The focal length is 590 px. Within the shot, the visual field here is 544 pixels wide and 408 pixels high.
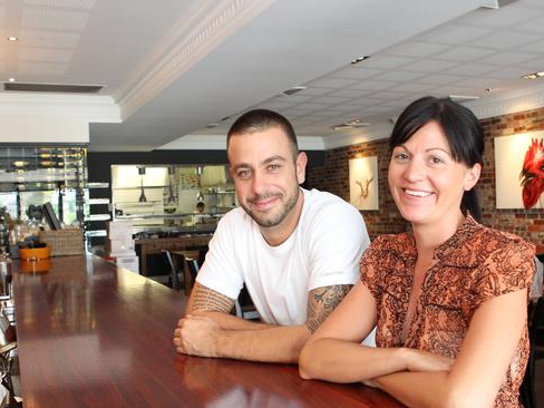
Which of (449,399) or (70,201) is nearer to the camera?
(449,399)

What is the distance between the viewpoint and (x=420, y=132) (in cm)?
144

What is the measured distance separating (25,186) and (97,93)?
5.53 feet

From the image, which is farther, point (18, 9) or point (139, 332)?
point (18, 9)

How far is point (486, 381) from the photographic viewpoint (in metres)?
1.16

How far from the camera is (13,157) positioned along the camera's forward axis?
805 centimetres

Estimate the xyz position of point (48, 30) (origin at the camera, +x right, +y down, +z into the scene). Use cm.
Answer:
(-182, -141, 491)

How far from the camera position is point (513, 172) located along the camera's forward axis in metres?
8.26

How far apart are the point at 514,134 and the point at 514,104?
1.39ft

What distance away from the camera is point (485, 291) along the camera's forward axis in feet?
4.13

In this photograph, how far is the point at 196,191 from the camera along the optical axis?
45.5ft

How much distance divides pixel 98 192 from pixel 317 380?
37.8 feet

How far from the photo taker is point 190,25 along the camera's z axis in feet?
15.4

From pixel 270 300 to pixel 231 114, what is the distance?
18.8 ft

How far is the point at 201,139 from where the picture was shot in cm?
1263

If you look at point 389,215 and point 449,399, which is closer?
point 449,399

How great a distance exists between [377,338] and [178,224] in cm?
1214

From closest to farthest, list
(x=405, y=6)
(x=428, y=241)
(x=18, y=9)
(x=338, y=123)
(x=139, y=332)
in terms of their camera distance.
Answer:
(x=428, y=241), (x=139, y=332), (x=405, y=6), (x=18, y=9), (x=338, y=123)

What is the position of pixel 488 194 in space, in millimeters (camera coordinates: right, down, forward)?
(3278, -143, 8789)

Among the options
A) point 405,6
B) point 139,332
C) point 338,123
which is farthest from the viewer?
point 338,123

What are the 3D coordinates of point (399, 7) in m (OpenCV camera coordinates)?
(0.77, -1.19, 3.55)

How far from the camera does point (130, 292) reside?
2.85 m

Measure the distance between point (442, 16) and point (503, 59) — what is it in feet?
8.75
